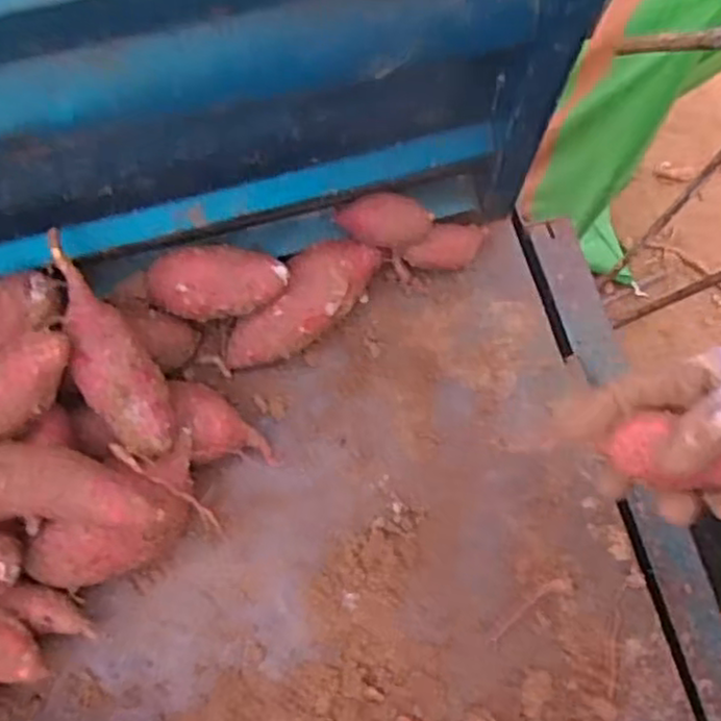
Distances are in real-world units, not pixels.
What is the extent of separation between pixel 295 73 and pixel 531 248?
28.2 centimetres

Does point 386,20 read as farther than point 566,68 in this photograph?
No

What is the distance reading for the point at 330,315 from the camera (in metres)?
0.529

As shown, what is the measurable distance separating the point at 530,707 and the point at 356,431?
0.718 ft

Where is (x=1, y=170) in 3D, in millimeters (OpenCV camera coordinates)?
(-191, -101, 397)

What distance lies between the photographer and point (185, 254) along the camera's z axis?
499 mm

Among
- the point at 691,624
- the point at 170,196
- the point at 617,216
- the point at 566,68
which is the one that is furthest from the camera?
the point at 617,216

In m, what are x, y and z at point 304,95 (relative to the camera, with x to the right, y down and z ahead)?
(-0.030, -0.143, 0.401)

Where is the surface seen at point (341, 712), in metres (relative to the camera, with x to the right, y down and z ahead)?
(-0.013, 0.230, 0.488)

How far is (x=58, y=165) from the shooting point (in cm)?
40.3

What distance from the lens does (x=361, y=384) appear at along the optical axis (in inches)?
21.80

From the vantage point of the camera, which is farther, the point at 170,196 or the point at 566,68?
the point at 170,196

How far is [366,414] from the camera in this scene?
1.805 ft

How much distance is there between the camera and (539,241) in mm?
601

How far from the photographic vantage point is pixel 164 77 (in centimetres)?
35.4

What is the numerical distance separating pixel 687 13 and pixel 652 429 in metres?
0.360

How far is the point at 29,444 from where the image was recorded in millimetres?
453

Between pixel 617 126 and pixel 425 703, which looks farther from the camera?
pixel 617 126

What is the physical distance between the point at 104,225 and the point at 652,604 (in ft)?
1.442

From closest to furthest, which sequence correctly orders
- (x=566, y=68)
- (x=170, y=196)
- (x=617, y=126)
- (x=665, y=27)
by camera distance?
(x=566, y=68)
(x=170, y=196)
(x=665, y=27)
(x=617, y=126)

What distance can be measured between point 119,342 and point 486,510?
27.3 cm

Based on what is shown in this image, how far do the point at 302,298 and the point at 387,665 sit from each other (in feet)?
0.840

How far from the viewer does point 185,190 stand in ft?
1.516
